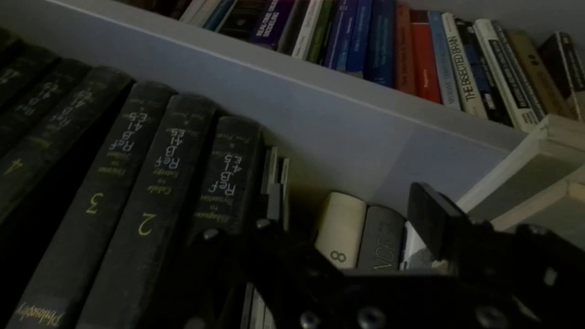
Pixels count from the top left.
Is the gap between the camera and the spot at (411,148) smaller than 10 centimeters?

no

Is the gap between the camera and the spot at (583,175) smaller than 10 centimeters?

no

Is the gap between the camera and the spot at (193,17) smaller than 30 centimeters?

no

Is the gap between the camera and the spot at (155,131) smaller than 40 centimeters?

yes

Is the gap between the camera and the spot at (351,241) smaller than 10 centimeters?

no

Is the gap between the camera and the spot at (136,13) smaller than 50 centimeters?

yes

